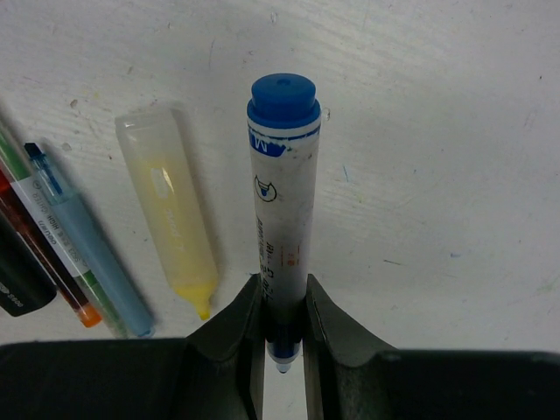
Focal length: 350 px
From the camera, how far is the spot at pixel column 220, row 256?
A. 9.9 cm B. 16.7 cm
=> B
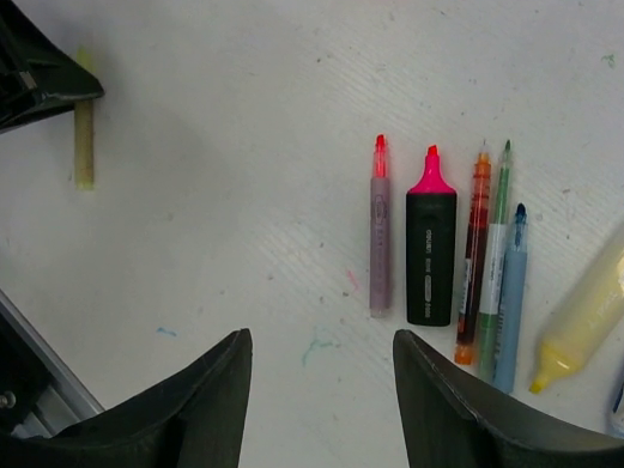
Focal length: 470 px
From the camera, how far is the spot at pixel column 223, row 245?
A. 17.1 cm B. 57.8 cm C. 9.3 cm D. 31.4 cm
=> D
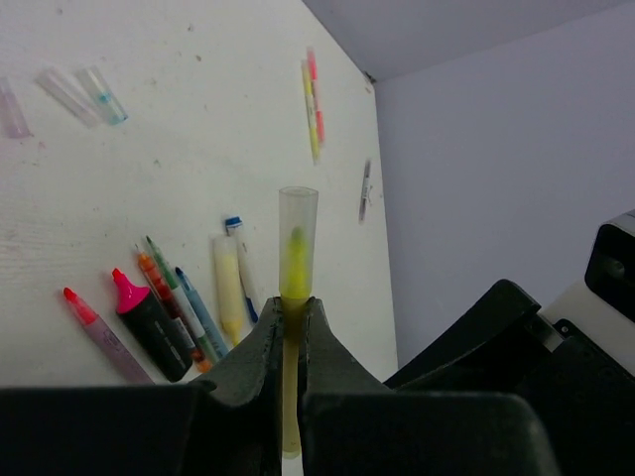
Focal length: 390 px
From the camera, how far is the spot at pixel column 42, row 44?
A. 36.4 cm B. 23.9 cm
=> B
